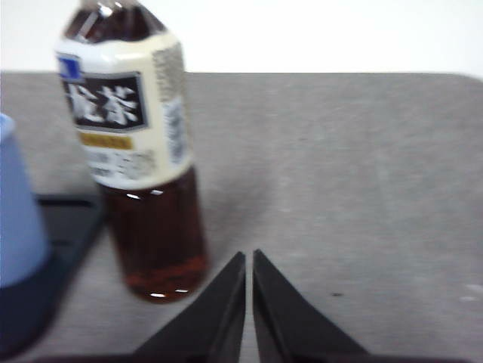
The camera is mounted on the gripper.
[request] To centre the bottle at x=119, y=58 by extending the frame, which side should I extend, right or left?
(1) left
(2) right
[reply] 1
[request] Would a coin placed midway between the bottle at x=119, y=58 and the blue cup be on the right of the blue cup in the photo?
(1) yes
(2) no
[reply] 1
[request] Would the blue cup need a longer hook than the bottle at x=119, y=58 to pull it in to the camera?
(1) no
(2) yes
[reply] 2
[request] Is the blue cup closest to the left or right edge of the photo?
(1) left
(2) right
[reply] 1
